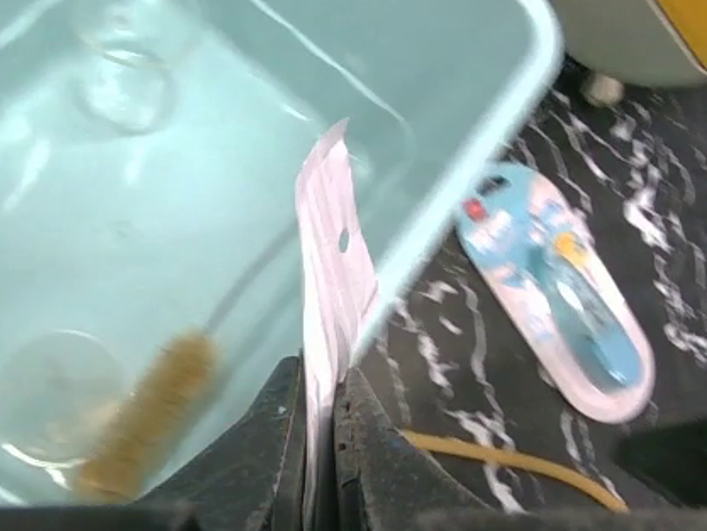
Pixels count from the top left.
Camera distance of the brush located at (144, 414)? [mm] About 330 millimeters
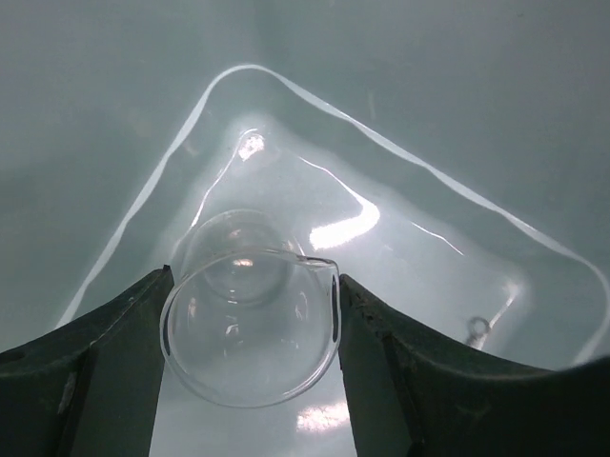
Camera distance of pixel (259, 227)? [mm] About 197 millimeters
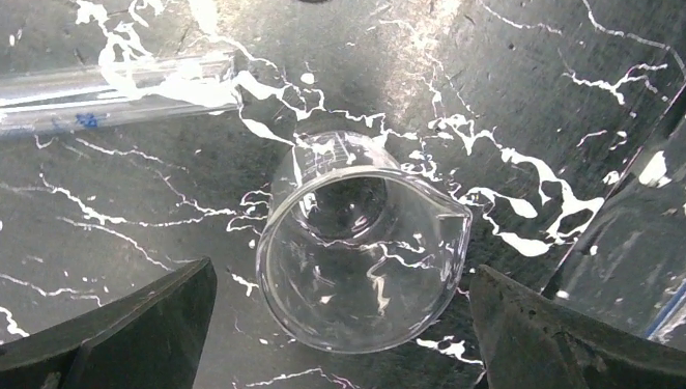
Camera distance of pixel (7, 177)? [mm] About 171 millimeters
